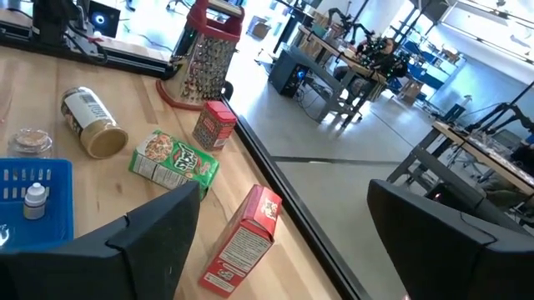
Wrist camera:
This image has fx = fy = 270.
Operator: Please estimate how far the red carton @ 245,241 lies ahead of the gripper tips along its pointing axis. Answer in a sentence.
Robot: Ignoring sideways offset, the red carton @ 245,241 is ahead of the fingertips along the gripper's axis by 13.7cm.
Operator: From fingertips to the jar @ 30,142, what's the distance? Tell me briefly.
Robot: Straight-line range from the fingertips to the jar @ 30,142: 35.0cm.
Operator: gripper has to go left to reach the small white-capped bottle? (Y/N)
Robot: Y
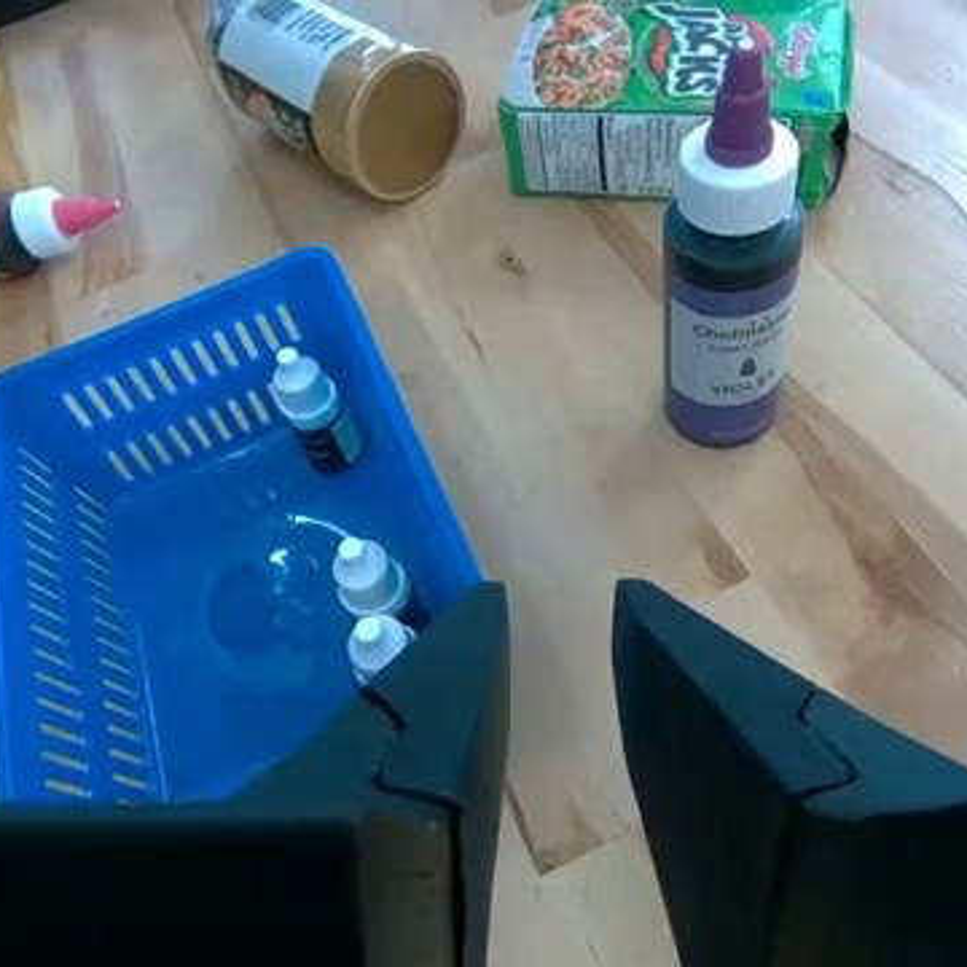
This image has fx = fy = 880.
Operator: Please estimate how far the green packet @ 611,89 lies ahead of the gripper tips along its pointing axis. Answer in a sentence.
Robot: Ignoring sideways offset, the green packet @ 611,89 is ahead of the fingertips along the gripper's axis by 24.7cm.
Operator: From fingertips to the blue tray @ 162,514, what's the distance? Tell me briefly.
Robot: Straight-line range from the fingertips to the blue tray: 21.5cm.
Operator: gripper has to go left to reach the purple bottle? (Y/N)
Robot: N
